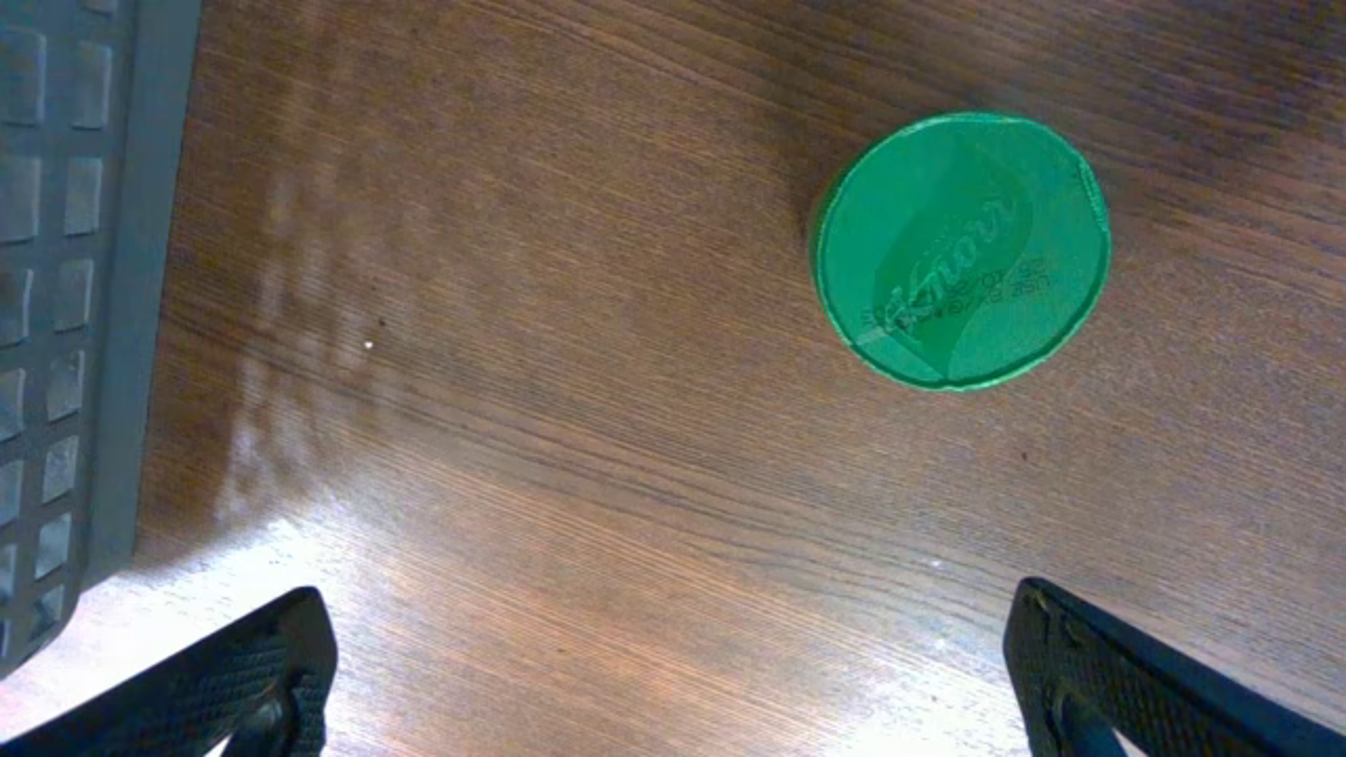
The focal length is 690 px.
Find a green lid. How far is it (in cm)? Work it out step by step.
Location: (960, 244)
Endpoints: (904, 132), (1024, 370)
Span in pixels = sqrt((1024 - 904)**2 + (370 - 132)**2) = 267 px
Real span ~ 6.3 cm
Depth = focal length * real span / span in pixels = 690 * 6.3 / 267 = 16.3 cm
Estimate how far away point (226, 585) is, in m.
0.331
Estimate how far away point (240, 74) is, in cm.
26.4
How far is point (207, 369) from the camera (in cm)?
30.1
